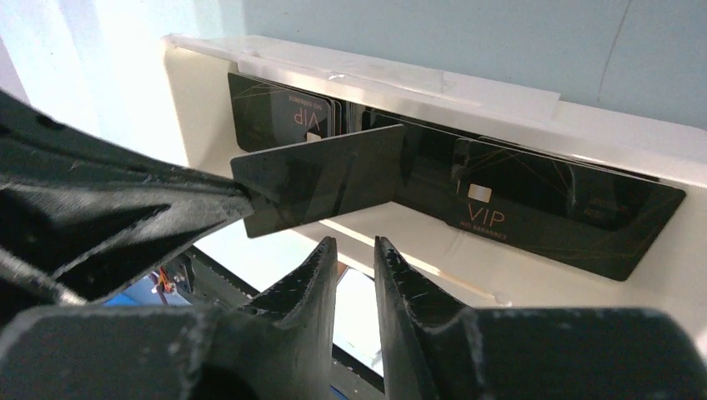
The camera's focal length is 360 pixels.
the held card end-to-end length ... 7.9 centimeters
